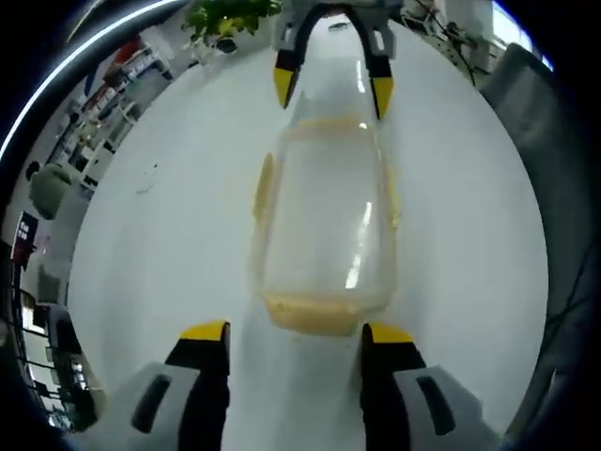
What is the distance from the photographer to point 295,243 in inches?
6.26

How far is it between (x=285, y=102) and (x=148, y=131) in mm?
534

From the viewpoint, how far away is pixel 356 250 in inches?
5.66

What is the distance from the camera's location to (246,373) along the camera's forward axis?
13.0 centimetres

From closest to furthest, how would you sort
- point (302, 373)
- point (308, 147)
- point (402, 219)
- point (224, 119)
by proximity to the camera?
point (302, 373) < point (402, 219) < point (308, 147) < point (224, 119)

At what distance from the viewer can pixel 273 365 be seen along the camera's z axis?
0.421ft

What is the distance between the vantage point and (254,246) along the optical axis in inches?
6.62

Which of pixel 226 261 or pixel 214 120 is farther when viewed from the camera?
pixel 214 120

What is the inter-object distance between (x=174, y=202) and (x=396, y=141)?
0.913ft

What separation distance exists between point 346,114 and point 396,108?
68 mm

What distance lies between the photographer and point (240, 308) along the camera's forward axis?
0.152 metres

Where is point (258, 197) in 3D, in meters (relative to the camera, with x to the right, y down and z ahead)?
(-0.037, -0.034, 0.186)

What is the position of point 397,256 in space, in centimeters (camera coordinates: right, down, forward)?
(7.5, 1.7, 13.3)

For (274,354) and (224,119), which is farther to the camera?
(224,119)

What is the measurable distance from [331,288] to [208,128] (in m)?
0.309

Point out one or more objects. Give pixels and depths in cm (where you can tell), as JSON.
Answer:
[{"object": "green potted plant", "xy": [229, 14]}, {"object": "round white worktop", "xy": [170, 235], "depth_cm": 20.7}]

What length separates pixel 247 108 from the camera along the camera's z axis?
0.263 meters

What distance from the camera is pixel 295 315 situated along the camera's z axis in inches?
5.44
